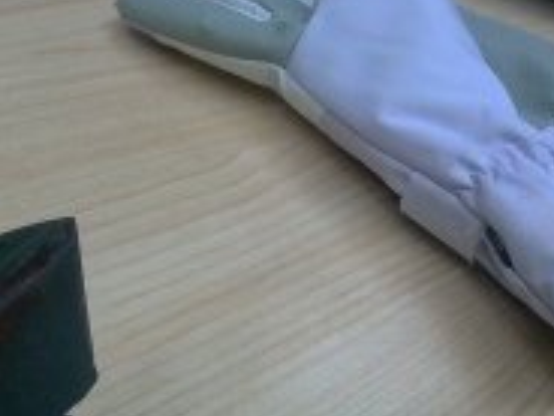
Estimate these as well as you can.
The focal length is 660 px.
What's the z-distance of the surface at column 329, row 10 from the camera? No need to be exact. Tell me briefly. Looks like 216 millimeters.
between the surface at column 501, row 227 and the surface at column 185, row 40 which is further from camera
Answer in a sentence. The surface at column 185, row 40 is the more distant one.
Under 200 millimeters from the camera, the surface at column 121, row 79? no
From the camera, how far is the surface at column 173, row 308? No need to be exact. Tell me briefly. Around 165 millimeters.
